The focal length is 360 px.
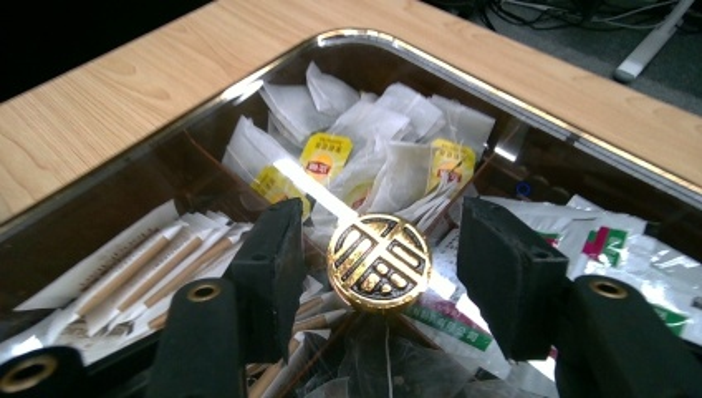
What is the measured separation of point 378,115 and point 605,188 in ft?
0.39

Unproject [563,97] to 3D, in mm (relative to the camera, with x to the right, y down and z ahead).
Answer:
(168, -80, 281)

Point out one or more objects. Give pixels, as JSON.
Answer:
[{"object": "gold knob", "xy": [378, 259]}]

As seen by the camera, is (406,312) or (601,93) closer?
(406,312)

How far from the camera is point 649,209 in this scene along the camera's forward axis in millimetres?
167

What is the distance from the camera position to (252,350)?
72 mm

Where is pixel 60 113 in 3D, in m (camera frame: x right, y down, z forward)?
(-0.217, -0.064, 0.268)

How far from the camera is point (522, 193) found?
0.680 feet

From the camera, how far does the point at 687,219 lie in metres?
0.16

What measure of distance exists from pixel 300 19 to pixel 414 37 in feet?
0.36

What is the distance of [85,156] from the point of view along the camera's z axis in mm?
244

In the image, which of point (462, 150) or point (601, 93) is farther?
point (601, 93)

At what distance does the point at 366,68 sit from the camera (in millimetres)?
227

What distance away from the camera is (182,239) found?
0.552ft

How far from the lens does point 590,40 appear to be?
1.43m

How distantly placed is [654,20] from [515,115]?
1873 mm

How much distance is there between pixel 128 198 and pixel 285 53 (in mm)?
115

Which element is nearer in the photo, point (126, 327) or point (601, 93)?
point (126, 327)
